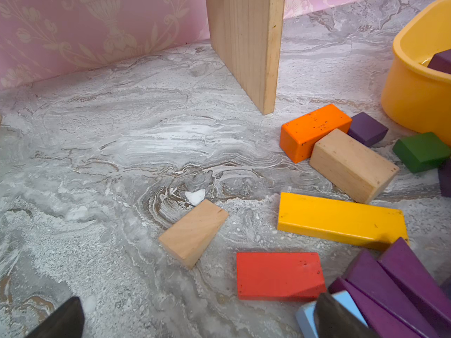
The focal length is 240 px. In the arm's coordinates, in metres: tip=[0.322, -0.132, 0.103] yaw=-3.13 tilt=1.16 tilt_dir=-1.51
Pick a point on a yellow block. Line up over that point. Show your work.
Yellow block: pixel (357, 224)
Going straight down, the gripper lands at: (217, 336)
Gap right in the picture: about 0.113 m
Gap up in the picture: about 0.064 m
Picture right, in the arm's axes = (cos(yaw), sin(yaw)) = (cos(-3.13), sin(-3.13)) = (-1.000, -0.012)
Picture up, in the arm's axes = (-sin(yaw), cos(yaw)) = (0.012, -1.000)
Move = gap right * picture right + gap up * picture up = 0.113 * (-1.000, -0.012) + 0.064 * (0.012, -1.000) = (-0.112, -0.065) m
Target = tip + move = (0.322, -0.132) + (-0.112, -0.065) = (0.210, -0.197) m
Distance to move = sqrt((-0.112)^2 + (-0.065)^2) = 0.129 m
Lined up before moving (within 0.02 m)? 0.129 >= 0.02, so no
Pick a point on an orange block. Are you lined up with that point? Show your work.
Orange block: pixel (305, 129)
Going straight down, the gripper lands at: (217, 336)
Gap right in the picture: about 0.097 m
Gap up in the picture: about 0.152 m
Picture right, in the arm's axes = (cos(yaw), sin(yaw)) = (cos(-3.13), sin(-3.13)) = (-1.000, -0.012)
Picture up, in the arm's axes = (-sin(yaw), cos(yaw)) = (0.012, -1.000)
Move = gap right * picture right + gap up * picture up = 0.097 * (-1.000, -0.012) + 0.152 * (0.012, -1.000) = (-0.095, -0.153) m
Target = tip + move = (0.322, -0.132) + (-0.095, -0.153) = (0.227, -0.285) m
Distance to move = sqrt((-0.095)^2 + (-0.153)^2) = 0.180 m
Lined up (within 0.02 m)? 0.180 >= 0.02, so no
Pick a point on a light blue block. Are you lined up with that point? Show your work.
Light blue block: pixel (305, 311)
Going straight down, the gripper lands at: (217, 336)
Gap right in the picture: about 0.056 m
Gap up in the picture: about 0.007 m
Picture right, in the arm's axes = (cos(yaw), sin(yaw)) = (cos(-3.13), sin(-3.13)) = (-1.000, -0.012)
Picture up, in the arm's axes = (-sin(yaw), cos(yaw)) = (0.012, -1.000)
Move = gap right * picture right + gap up * picture up = 0.056 * (-1.000, -0.012) + 0.007 * (0.012, -1.000) = (-0.056, -0.008) m
Target = tip + move = (0.322, -0.132) + (-0.056, -0.008) = (0.266, -0.140) m
Distance to move = sqrt((-0.056)^2 + (-0.008)^2) = 0.057 m
Lined up (within 0.02 m)? 0.057 >= 0.02, so no
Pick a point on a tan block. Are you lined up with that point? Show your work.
Tan block: pixel (347, 163)
Going straight down, the gripper lands at: (217, 336)
Gap right in the picture: about 0.118 m
Gap up in the picture: about 0.109 m
Picture right, in the arm's axes = (cos(yaw), sin(yaw)) = (cos(-3.13), sin(-3.13)) = (-1.000, -0.012)
Picture up, in the arm's axes = (-sin(yaw), cos(yaw)) = (0.012, -1.000)
Move = gap right * picture right + gap up * picture up = 0.118 * (-1.000, -0.012) + 0.109 * (0.012, -1.000) = (-0.117, -0.110) m
Target = tip + move = (0.322, -0.132) + (-0.117, -0.110) = (0.205, -0.242) m
Distance to move = sqrt((-0.117)^2 + (-0.110)^2) = 0.161 m
Lined up (within 0.02 m)? 0.161 >= 0.02, so no
